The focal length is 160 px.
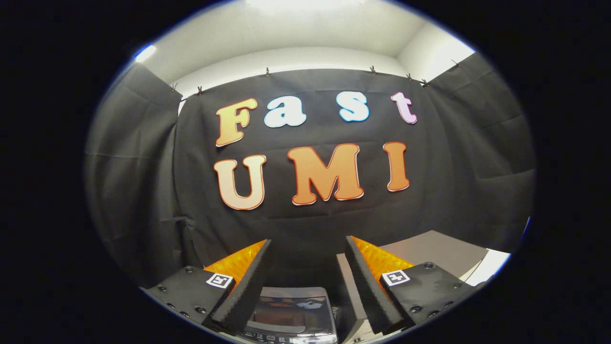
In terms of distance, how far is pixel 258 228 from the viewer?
79.1cm

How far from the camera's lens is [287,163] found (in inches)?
32.85

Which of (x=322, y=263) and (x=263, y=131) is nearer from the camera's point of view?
(x=322, y=263)

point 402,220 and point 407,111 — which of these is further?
point 407,111

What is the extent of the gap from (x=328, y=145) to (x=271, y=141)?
330 mm

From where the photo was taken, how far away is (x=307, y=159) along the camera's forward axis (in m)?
0.83

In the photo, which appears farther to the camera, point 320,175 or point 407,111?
point 407,111

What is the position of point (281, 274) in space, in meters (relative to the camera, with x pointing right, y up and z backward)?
(-0.167, -0.654, -0.751)

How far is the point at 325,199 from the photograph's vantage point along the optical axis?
0.81 metres

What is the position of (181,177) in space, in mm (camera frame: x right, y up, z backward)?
(-885, 7, -814)

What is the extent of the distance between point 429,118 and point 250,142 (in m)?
1.42

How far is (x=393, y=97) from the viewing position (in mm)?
960

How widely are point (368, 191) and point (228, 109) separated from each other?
1127 millimetres

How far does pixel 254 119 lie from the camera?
0.90 meters

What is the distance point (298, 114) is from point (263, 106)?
10.18 inches

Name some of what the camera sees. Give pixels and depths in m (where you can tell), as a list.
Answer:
- black cloth wall [310, 224]: 0.790 m
- washing machine [291, 313]
- pale table [439, 251]

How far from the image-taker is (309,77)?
990mm

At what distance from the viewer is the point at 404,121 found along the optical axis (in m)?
0.92
